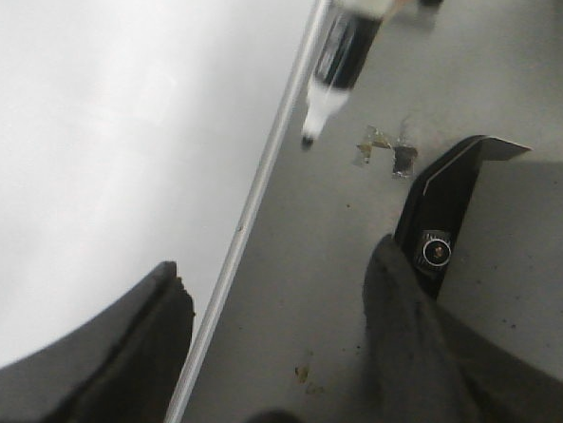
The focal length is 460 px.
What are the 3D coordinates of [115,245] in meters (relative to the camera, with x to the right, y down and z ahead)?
(-0.118, 0.024, 0.332)

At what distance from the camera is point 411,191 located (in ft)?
3.452

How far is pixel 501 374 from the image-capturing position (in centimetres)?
7.3

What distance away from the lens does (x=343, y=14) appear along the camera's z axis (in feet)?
0.449

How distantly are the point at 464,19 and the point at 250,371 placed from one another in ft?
3.096

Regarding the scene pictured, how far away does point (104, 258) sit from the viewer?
32.7cm

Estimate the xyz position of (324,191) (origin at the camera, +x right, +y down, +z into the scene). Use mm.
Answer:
(100, -47, 1083)

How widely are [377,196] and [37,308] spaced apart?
2.825 feet

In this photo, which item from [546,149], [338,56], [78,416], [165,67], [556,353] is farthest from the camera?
[546,149]

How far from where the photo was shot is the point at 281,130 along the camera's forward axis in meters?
0.424

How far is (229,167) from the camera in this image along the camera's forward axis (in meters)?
0.395

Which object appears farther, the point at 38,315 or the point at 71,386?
the point at 38,315

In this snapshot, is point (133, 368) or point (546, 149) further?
point (546, 149)

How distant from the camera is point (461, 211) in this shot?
892mm

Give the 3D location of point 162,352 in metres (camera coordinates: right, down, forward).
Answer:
(-0.025, 0.029, 0.099)

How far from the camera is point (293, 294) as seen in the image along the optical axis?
1075 millimetres

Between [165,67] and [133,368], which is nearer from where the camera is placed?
[133,368]

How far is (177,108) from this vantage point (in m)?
0.344

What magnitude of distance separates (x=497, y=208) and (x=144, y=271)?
60.6cm

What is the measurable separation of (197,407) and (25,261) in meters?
0.883

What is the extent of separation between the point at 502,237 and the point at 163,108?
57.5cm

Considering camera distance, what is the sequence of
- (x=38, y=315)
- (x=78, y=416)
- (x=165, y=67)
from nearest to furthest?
(x=78, y=416)
(x=38, y=315)
(x=165, y=67)

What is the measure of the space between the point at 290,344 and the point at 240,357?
0.118m
